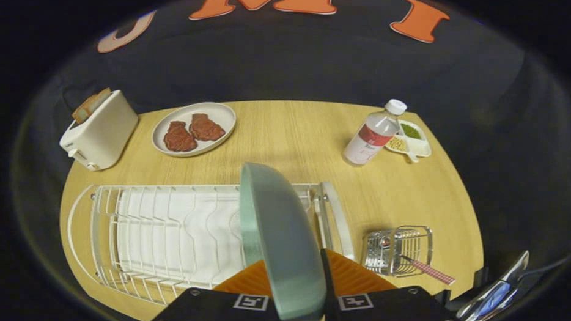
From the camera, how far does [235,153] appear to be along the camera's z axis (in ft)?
1.284

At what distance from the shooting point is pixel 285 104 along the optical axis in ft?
1.622

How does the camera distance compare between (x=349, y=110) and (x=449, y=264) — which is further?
(x=349, y=110)

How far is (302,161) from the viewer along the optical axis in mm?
389

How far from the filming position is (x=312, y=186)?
11.50 inches

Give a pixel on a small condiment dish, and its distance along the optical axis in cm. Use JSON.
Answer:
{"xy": [414, 144], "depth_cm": 42.7}

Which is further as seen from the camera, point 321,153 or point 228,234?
point 321,153

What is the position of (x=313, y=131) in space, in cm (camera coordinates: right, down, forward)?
(6.1, -7.6, 44.0)

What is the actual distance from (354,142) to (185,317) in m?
0.358

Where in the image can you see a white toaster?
[99,131]

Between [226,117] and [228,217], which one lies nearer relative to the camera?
[228,217]

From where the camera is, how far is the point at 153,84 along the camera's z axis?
0.424 m

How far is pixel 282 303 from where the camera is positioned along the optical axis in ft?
0.209

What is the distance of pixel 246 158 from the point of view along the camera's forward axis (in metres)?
0.386

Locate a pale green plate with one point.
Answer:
[282,244]

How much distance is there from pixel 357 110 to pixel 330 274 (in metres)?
0.504

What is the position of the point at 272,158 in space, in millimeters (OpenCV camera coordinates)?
(-24, -6, 389)

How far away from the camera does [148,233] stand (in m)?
0.272

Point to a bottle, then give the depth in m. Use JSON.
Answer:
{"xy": [372, 134], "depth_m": 0.304}

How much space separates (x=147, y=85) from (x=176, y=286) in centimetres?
55.2

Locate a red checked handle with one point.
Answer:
(429, 271)

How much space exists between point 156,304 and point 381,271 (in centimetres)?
38.9

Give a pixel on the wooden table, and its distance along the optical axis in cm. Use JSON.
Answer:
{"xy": [293, 139], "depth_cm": 42.2}
